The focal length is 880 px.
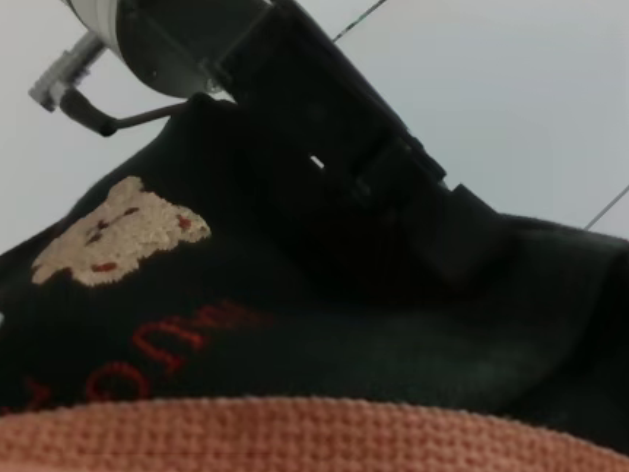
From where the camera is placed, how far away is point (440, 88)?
2.852 feet

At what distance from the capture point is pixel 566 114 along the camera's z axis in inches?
31.38

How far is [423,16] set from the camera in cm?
94.4

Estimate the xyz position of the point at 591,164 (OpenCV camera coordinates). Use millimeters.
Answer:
(240, -62, 754)

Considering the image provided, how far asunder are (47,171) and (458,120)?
15.51 inches

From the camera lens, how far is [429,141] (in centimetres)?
82.9

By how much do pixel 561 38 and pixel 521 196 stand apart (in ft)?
0.656

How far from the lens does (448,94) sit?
2.823ft

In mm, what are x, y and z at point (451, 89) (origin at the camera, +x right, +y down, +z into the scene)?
(134, -143, 863)

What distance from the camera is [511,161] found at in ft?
2.569

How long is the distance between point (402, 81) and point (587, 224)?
0.266m

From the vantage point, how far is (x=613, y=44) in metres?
0.834

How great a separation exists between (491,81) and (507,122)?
59 millimetres

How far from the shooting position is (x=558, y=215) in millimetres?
732

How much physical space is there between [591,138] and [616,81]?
73 mm

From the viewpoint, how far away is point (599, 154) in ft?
2.489

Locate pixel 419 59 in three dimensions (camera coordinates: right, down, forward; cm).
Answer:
(10.7, -18.0, 90.5)
